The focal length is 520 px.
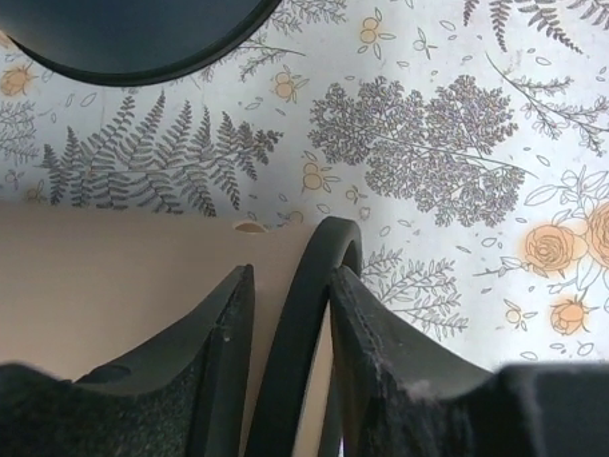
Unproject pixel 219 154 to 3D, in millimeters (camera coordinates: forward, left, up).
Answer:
(323, 53, 46)

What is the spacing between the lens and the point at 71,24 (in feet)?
0.845

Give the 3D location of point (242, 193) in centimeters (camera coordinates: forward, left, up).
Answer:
(32.1, 3.8, 2.2)

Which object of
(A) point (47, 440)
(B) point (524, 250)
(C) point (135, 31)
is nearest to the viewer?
(A) point (47, 440)

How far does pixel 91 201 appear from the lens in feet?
1.083

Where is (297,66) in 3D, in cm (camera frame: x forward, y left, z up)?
(32.2, 0.5, 10.1)

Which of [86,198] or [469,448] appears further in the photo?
[86,198]

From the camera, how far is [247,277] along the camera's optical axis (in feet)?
0.451

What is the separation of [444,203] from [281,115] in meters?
0.112

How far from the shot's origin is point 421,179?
0.310 metres

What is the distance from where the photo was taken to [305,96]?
321 mm

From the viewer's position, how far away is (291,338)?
0.431ft

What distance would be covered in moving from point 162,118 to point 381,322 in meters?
0.265

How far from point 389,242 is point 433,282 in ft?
0.112

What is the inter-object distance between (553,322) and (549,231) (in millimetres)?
51

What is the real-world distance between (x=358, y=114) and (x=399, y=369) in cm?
25.5

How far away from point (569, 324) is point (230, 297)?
24.6cm

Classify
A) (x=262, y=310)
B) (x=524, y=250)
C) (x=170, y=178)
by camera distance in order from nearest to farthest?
1. (x=262, y=310)
2. (x=524, y=250)
3. (x=170, y=178)

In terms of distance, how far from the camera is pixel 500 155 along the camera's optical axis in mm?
307

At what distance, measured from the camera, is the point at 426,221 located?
0.309 m

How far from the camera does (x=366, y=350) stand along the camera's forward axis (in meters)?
0.088

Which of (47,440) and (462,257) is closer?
(47,440)

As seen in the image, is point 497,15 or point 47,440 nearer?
point 47,440
